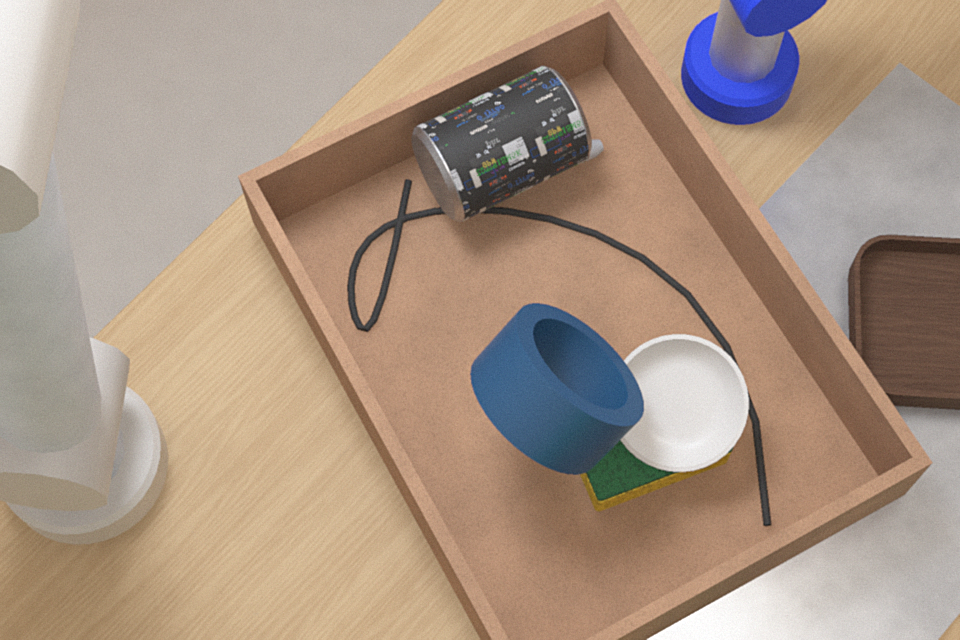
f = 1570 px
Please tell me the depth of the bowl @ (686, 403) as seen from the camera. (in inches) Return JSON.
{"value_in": 41}
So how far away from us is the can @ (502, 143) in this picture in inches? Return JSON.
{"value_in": 43}
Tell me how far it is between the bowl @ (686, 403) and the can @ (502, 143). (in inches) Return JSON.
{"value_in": 9}
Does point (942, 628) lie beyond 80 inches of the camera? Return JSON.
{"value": false}
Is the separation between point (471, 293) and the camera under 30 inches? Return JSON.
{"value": false}
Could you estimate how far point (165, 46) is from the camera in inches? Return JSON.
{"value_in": 79}
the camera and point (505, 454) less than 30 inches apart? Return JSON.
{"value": false}
